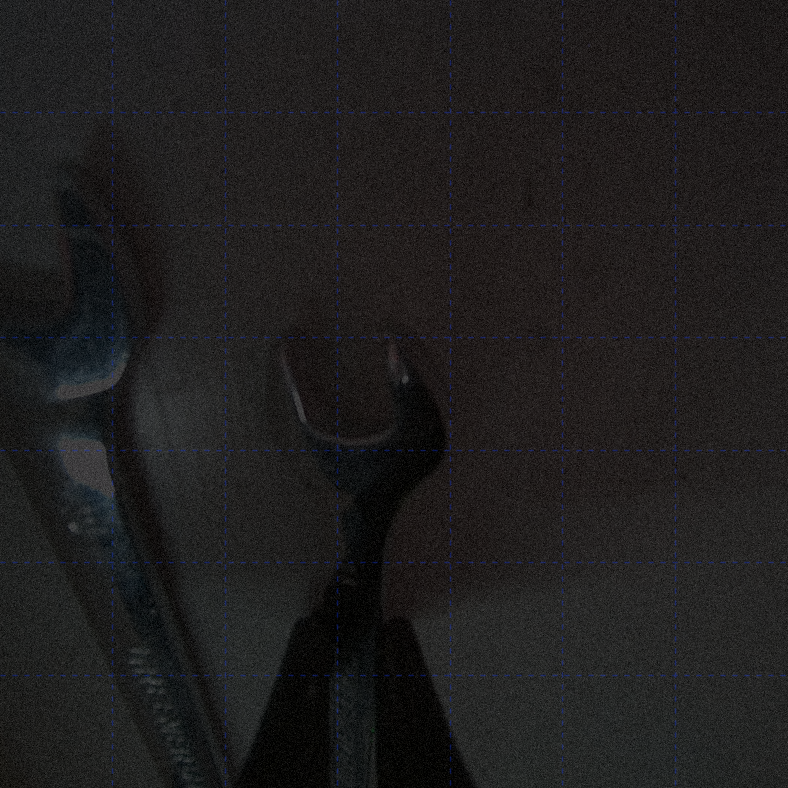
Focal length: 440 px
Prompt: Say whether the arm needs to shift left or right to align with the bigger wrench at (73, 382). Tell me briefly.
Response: Going by the photo, left.

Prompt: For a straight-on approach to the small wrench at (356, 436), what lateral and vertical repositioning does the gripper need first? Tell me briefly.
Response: Shift it 0.2cm to the left and 4.7cm up.

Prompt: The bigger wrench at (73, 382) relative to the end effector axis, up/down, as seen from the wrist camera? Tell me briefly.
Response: You need 5.9cm up.

